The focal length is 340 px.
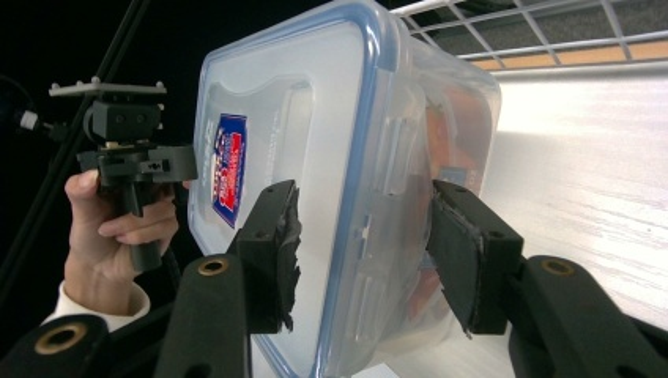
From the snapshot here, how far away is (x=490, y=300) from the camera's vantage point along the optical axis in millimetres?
74

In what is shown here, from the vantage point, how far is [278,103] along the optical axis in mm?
128

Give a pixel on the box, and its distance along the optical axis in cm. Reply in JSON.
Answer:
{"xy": [315, 158], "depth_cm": 9.7}

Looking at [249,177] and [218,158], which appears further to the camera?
[218,158]

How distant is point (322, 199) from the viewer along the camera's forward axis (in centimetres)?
9.4

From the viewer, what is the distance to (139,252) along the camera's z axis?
30.2 centimetres

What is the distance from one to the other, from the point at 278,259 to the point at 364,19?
5.7 cm

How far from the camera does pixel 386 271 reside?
9.0 centimetres

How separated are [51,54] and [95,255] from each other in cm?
88.0

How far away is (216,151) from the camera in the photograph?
20.8 cm

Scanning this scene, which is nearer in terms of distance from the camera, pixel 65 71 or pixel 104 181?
pixel 104 181

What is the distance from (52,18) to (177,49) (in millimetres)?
292

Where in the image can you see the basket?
(534, 24)

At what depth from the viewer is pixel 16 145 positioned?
88.9cm

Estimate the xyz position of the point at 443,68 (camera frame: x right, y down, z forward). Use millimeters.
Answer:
(31, -34, 96)

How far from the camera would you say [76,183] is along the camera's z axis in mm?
259

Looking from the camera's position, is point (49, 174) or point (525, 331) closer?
point (525, 331)

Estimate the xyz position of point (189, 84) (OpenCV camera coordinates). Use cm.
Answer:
(-44.8, -33.2, 106.9)

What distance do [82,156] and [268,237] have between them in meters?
0.285
